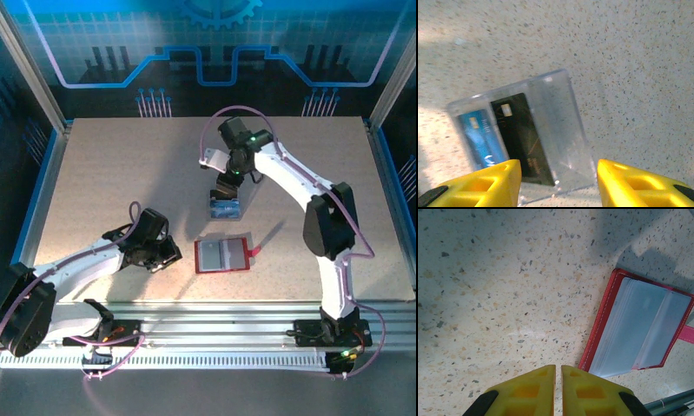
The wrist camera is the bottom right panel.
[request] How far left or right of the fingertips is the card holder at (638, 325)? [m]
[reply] Right: 0.075 m
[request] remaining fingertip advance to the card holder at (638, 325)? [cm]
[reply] Roughly 6.8 cm
